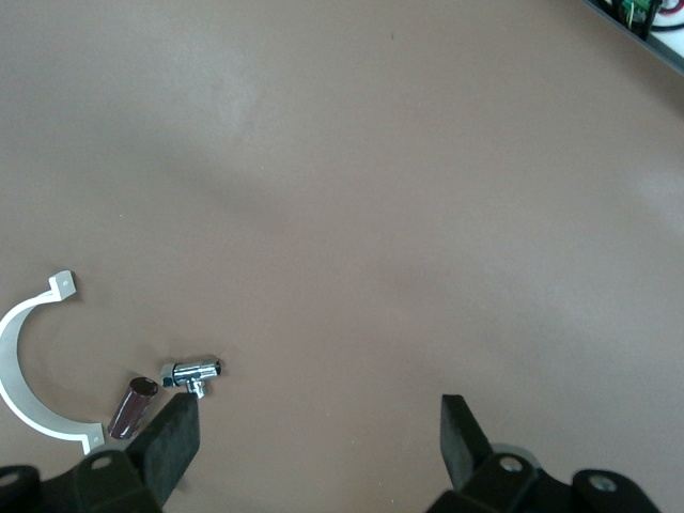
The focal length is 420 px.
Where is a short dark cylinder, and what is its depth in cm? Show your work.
Location: (131, 405)
Edge pixels: (115, 437), (148, 379)
Size in the image = sqrt((148 - 115)^2 + (437 - 379)^2) = 67 px
Real size ≈ 6.8 cm
Depth = focal length * real size / size in the image = 420 * 6.8 / 67 = 42.6 cm
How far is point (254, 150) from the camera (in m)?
0.406
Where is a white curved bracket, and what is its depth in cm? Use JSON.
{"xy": [12, 373], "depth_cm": 44.6}
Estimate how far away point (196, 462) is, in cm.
46.5
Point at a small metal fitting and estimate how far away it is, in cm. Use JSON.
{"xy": [192, 373], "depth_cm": 42.7}
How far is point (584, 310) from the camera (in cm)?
42.1
